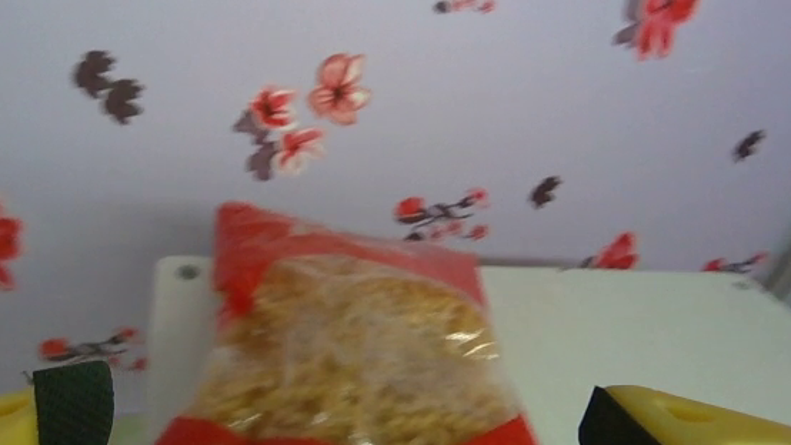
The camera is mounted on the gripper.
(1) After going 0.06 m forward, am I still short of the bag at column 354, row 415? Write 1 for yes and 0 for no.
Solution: 1
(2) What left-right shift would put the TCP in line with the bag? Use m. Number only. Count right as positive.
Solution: 0.004
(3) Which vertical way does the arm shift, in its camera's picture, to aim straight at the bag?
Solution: down
